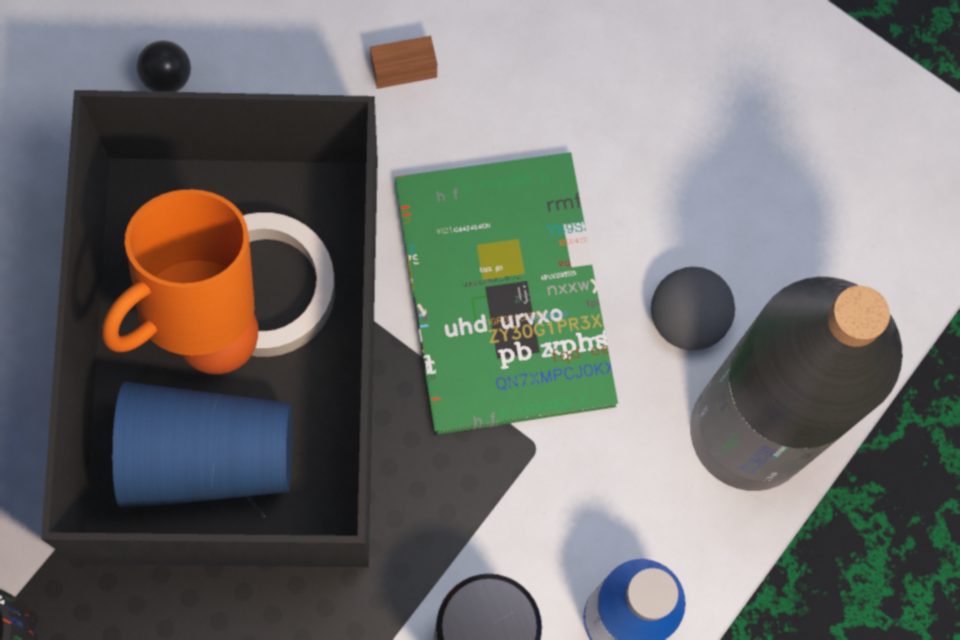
Operator: Estimate depth: the bottle at pixel [635, 603]. Give it in m.
Robot: 1.03
Operator: Depth estimate for pixel [666, 475], please. Give it in m.
Robot: 1.21
Operator: Quick one: depth of the block at pixel [403, 62] in m?
Robot: 1.26
Operator: i need the depth for pixel [357, 182]
Give it in m.
Robot: 1.26
Operator: Work out how far pixel [594, 336] is from the camera's viewpoint. Give it in m.
Robot: 1.22
Operator: If I'm looking through this camera, how far away is the mug at pixel [185, 254] in m?
Robot: 1.16
